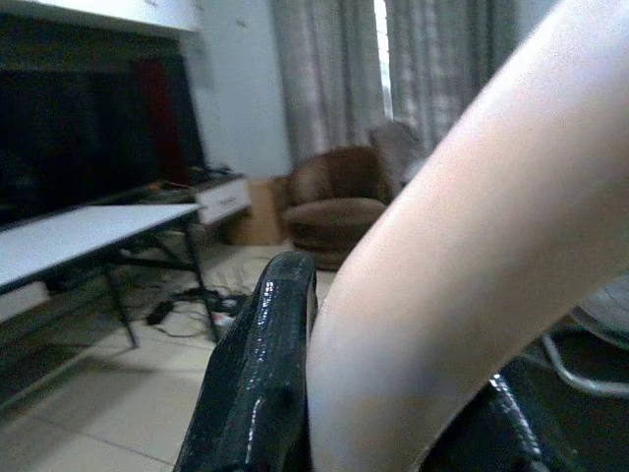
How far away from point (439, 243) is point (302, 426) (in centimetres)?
3.7

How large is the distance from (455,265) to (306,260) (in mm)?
44

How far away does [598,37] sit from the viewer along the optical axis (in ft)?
0.218

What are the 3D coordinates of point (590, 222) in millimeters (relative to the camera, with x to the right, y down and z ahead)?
(44, -1, 63)

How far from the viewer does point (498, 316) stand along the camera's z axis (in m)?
0.069

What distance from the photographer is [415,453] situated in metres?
0.063

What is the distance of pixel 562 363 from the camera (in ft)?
2.717

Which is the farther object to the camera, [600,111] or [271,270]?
[271,270]

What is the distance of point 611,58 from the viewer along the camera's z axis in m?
0.063

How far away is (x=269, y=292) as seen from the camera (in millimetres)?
71

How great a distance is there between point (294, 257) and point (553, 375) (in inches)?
36.23

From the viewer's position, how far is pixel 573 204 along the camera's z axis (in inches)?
2.47

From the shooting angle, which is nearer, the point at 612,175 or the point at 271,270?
the point at 612,175

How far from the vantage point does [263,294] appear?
2.79 inches

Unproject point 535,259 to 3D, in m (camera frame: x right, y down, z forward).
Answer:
(0.036, 0.005, 0.066)

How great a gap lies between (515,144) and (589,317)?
88.8cm

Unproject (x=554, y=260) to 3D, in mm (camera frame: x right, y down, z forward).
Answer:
(40, 5, 66)

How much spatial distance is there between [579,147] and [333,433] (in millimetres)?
56

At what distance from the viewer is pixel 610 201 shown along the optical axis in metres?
0.061
